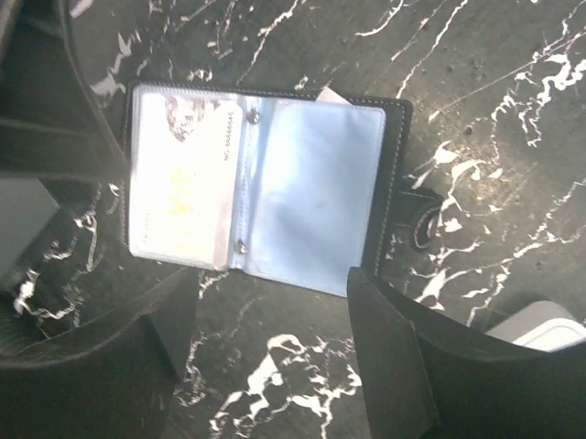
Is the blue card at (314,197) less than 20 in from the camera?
Yes.

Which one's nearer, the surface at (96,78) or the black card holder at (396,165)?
The black card holder at (396,165).

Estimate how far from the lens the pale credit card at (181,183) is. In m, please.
Roughly 0.212 m.

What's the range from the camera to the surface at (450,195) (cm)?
Roughly 19.5 cm.

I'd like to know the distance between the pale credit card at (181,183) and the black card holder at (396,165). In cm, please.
Roughly 11.2 cm.

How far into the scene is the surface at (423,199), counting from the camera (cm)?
Roughly 19.9 cm.

